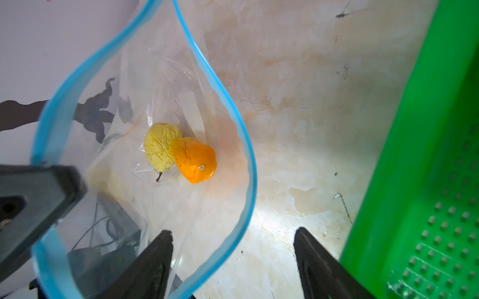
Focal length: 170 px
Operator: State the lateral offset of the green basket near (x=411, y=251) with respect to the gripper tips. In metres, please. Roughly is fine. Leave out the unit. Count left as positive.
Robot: -0.15
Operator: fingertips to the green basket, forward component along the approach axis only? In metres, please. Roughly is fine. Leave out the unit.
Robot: 0.02
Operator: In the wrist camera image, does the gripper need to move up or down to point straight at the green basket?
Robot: down
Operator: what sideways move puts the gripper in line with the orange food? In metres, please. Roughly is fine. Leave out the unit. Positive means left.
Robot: 0.05
